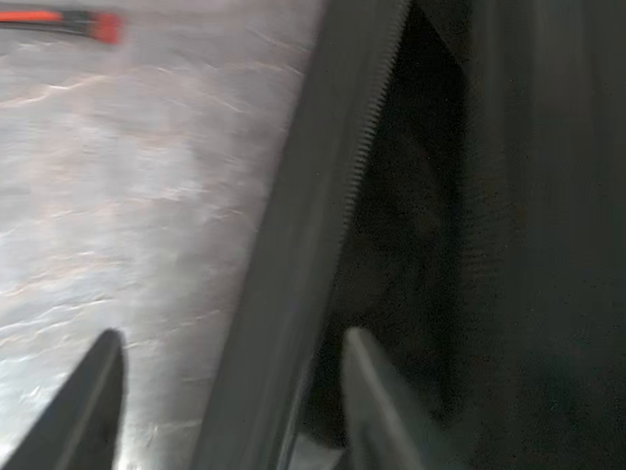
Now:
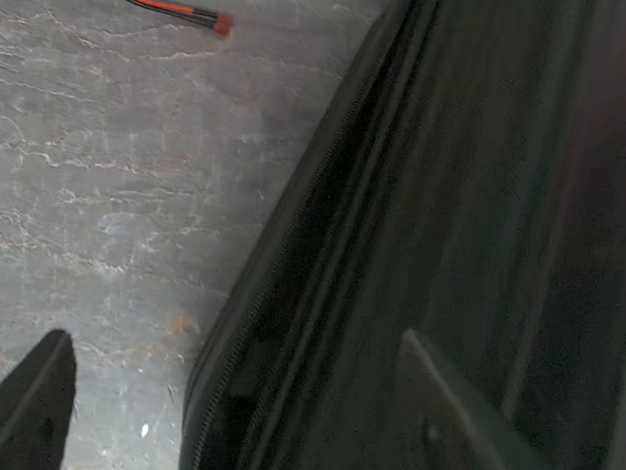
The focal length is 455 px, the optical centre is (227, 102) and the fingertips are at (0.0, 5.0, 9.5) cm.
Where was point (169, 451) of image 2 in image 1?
out of view
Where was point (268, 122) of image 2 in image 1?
[203, 160]
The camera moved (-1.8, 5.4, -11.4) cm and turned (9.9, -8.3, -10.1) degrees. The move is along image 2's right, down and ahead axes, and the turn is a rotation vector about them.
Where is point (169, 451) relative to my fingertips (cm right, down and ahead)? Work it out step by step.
In image 1: out of view, so can't triangulate
Estimated depth: about 27.5 cm
Right of the camera: about -3.5 cm
Down from the camera: about 19.8 cm
Offset = (right, down, depth) - fingertips = (-3.5, 19.8, 27.5) - (0.0, 5.0, 9.5) = (-3.5, 14.8, 18.0) cm
Between the fingers? no
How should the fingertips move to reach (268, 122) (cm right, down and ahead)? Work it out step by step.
In image 1: (203, 160)
Lens distortion: small
With the camera's turn undone = (203, 160) rotated by (-9.9, 8.3, 10.1) degrees = (252, 243)
Disparity in y = 243 - 122 = 121 px
Pixels from centre = 243 - 102 = 141 px
Depth = (focal length * move down - pixels from centre * move ahead) / disparity = (455 * 5.4 - 141 * (-11.4)) / 121 = (2457 - (-1607.4)) / 121 = 4064.4 / 121 = 33.6 cm
Right of the camera: about 3.0 cm
Down from the camera: about 1.3 cm
Offset = (right, down, depth) - fingertips = (3.0, 1.3, 33.6) - (0.0, 5.0, 9.5) = (3.0, -3.7, 24.1) cm
Between the fingers? no
